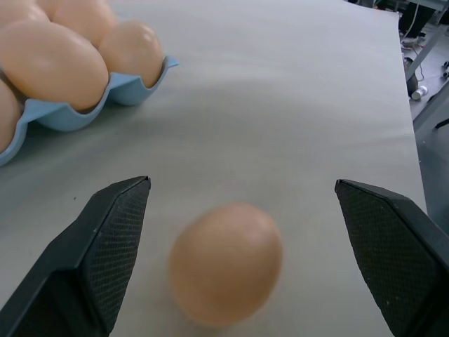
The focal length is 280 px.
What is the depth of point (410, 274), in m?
0.062
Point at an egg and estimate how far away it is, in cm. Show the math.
Pixel: (226, 261)
Opposite edges: (199, 218), (254, 313)
Apparent span = √((254 - 199)² + (313 - 218)²) = 110 px
Actual span ≈ 4.2 cm
Distance = focal length · actual span / apparent span = 280 · 4.2 / 110 = 10.7 cm
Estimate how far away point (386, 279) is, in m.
0.070
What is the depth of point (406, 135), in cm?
23.9
